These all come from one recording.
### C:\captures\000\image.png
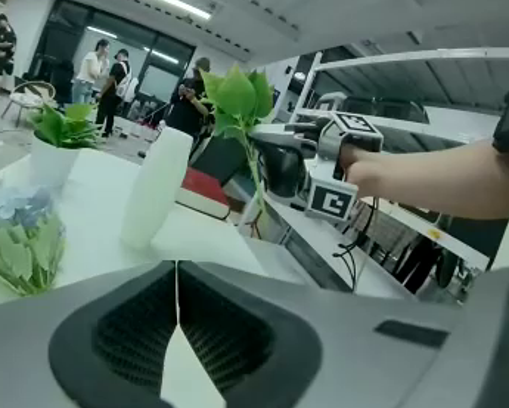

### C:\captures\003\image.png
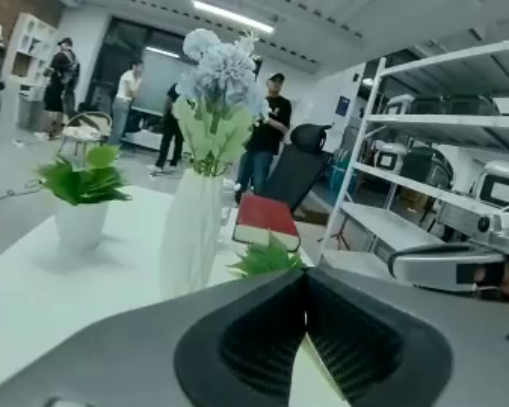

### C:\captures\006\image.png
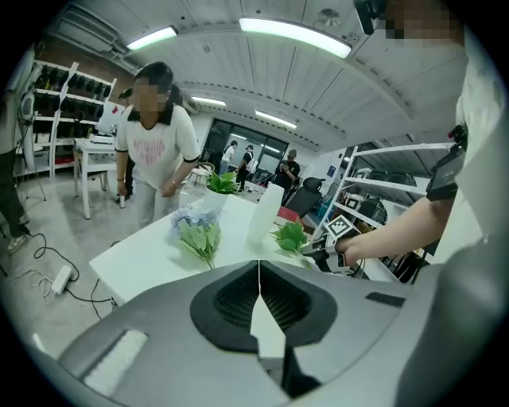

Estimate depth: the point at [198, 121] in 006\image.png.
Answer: 430.9 cm from the camera.
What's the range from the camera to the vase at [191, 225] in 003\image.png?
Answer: Looks like 27.9 cm.
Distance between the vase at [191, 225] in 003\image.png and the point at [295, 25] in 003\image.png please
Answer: Close to 383.8 cm.
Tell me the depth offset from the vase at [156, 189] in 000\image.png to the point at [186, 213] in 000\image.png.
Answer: Depth difference is 29.0 cm.
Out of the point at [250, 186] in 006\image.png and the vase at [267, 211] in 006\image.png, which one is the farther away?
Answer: Looks like the point at [250, 186] in 006\image.png.
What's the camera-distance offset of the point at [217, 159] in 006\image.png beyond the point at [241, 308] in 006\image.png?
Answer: 453.4 cm behind.
